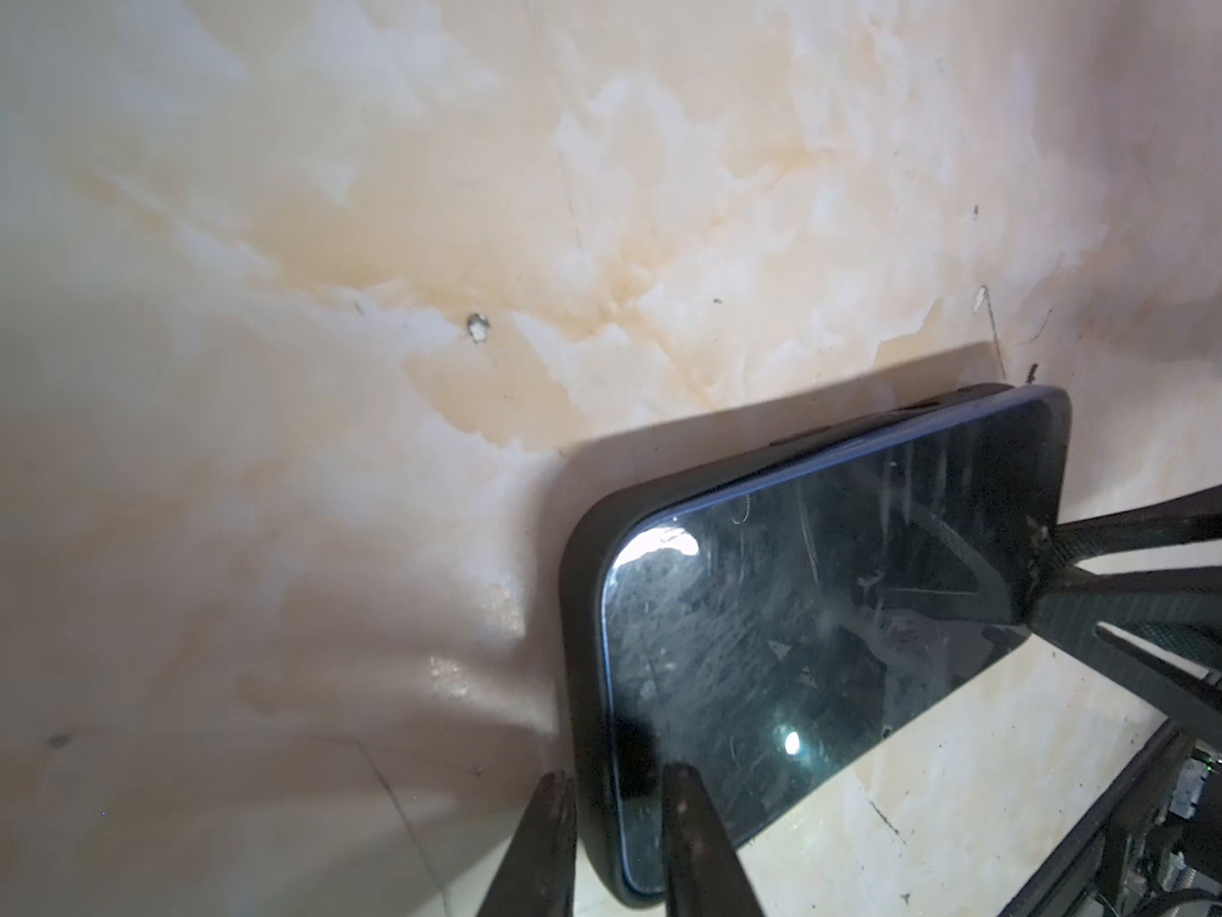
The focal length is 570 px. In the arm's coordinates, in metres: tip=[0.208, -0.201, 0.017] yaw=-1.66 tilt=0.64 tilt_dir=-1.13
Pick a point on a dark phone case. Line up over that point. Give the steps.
Dark phone case: at (579, 616)
Going straight down, the gripper lands at: (610, 813)
Offset right in the picture ≈ -0.005 m
Offset up in the picture ≈ 0.033 m
Picture right, in the arm's axes = (cos(yaw), sin(yaw)) = (cos(-1.66), sin(-1.66)) = (-0.089, -0.996)
Picture up, in the arm's axes = (-sin(yaw), cos(yaw)) = (0.996, -0.089)
Move = offset right × picture right + offset up × picture up = -0.005 × (-0.089, -0.996) + 0.033 × (0.996, -0.089) = (0.033, 0.002) m
Goal = tip + move = (0.208, -0.201) + (0.033, 0.002) = (0.241, -0.199) m
Distance to move = √(0.033² + 0.002²) = 0.033 m
Already lined up (within 0.02 m)? 0.033 ≥ 0.02, so no
